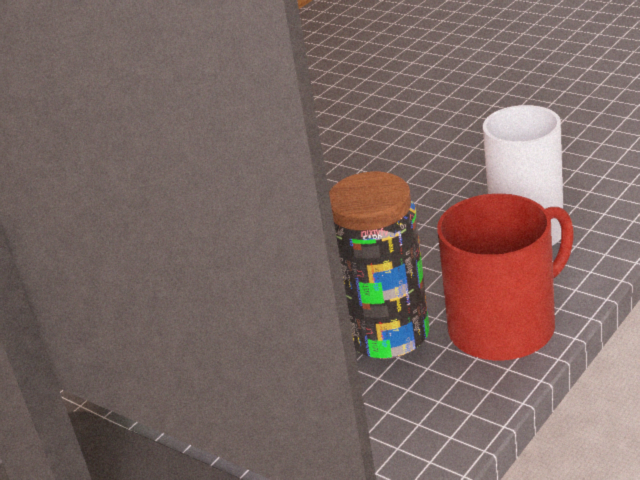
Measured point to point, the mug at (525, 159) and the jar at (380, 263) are 18.2 cm apart.
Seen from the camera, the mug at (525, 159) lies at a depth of 96.7 cm.
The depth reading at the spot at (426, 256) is 103.7 cm.
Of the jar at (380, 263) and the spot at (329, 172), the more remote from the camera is the spot at (329, 172).
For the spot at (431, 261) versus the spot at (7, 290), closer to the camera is the spot at (7, 290).
